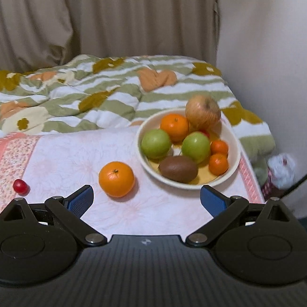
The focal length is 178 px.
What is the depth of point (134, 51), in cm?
129.9
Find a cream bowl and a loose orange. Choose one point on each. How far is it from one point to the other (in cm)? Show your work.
Cream bowl: at (140, 151), depth ≈ 31.1 cm
Loose orange: at (116, 178), depth ≈ 26.1 cm
Difference across the image ≈ 5.3 cm
Depth difference = 31.1 − 26.1 = 5.0 cm
Total distance = √(difference across the image² + depth difference²) = √(5.3² + 5.0²) = 7.3 cm
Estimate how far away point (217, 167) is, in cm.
28.4
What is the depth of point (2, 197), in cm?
27.5
